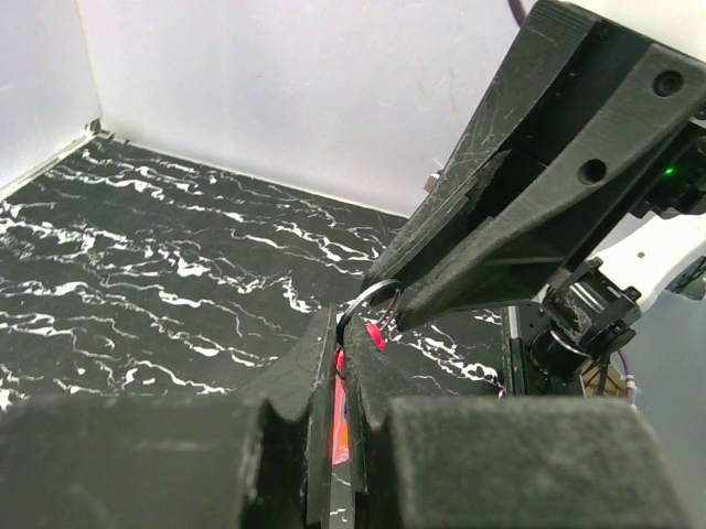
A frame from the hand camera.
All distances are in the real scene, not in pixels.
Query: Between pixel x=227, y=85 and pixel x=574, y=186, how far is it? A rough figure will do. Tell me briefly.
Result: ~66cm
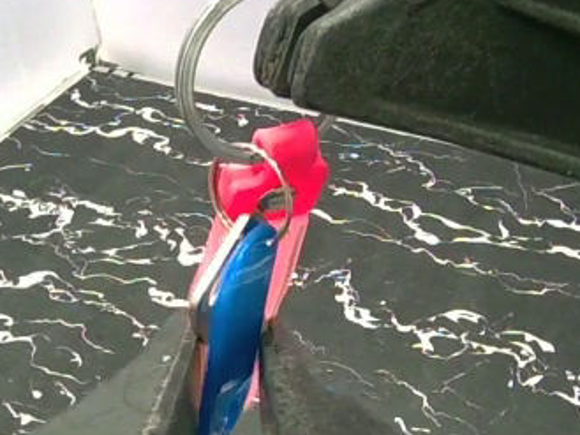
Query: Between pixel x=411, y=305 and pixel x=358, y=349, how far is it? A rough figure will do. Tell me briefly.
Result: ~6cm
